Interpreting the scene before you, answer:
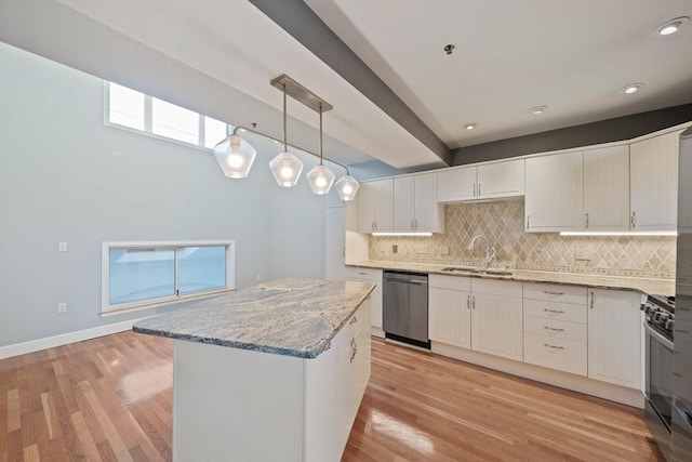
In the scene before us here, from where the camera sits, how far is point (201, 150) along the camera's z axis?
4.89 metres

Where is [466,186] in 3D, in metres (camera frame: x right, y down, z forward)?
(1.49, -0.55, 3.33)

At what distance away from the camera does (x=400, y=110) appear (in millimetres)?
2457

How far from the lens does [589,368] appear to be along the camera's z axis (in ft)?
7.81

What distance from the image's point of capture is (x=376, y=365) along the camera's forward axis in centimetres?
295

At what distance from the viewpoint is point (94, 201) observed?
12.2 feet

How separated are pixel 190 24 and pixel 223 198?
427cm

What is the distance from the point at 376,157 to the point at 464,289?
1897 mm

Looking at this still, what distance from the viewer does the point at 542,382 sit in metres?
2.65

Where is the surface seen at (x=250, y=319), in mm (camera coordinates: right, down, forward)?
(-526, 488, 1488)

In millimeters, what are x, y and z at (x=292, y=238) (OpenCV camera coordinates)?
(-1145, 162, 5789)

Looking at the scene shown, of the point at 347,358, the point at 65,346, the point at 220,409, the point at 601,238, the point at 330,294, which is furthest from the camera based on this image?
the point at 65,346

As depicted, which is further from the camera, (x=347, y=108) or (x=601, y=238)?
(x=601, y=238)

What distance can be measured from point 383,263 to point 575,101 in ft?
9.14

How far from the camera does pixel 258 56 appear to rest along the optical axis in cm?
154

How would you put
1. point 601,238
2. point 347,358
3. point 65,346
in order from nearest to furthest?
point 347,358
point 601,238
point 65,346

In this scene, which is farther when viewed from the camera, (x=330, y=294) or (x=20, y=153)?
(x=20, y=153)

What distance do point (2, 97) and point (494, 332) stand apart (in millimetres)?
6015

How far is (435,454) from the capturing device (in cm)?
174

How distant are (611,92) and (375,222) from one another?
2.74 metres

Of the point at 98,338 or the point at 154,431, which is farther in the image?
the point at 98,338

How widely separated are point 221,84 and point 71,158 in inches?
119

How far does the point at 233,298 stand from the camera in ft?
6.41
